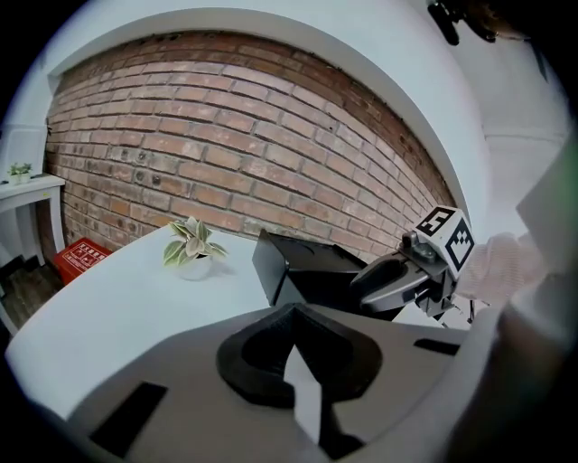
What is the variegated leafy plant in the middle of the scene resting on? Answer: A white table
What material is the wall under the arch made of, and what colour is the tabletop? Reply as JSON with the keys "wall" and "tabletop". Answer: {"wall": "brick", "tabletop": "white"}
How much distance separates the camera from the point at 208,159? Answer: About 332mm.
How much distance separates the camera from the box @ 307,271? Answer: About 199mm.
How far into the scene is the point at 405,250, counting from the camera? Answer: About 180mm.
Range to the point at 363,267? Answer: About 310mm.
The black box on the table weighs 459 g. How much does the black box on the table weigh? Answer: 459 g
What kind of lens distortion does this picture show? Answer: Wide-angle fisheye distortion
